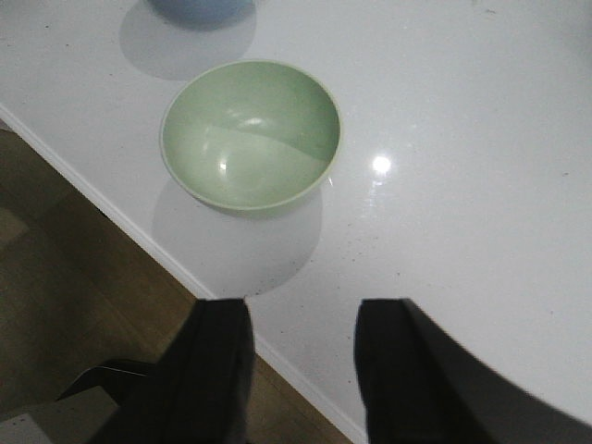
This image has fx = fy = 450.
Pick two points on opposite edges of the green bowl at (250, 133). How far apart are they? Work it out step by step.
Actual size: about 12.8 cm
Edge pixels: (161, 135), (339, 135)
Apparent size = 339 - 161 = 178 px
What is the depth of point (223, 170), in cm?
37.0
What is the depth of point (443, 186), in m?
0.376
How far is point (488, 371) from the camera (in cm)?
8.0
